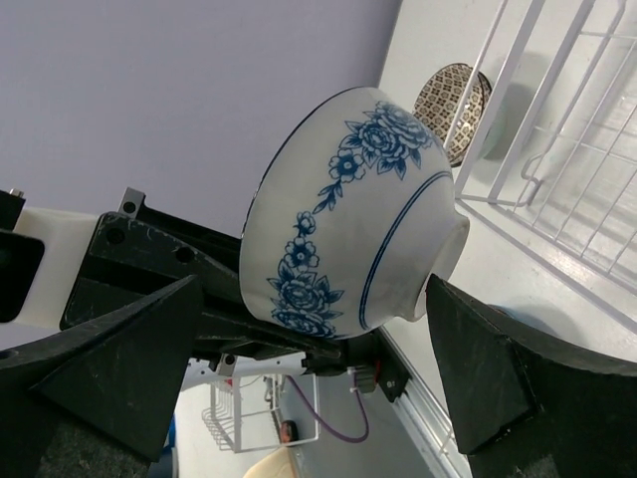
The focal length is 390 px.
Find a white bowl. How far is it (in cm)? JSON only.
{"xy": [352, 221], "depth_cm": 13.4}
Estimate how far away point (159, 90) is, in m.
0.65
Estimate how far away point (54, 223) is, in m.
0.18
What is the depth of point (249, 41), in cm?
65.8
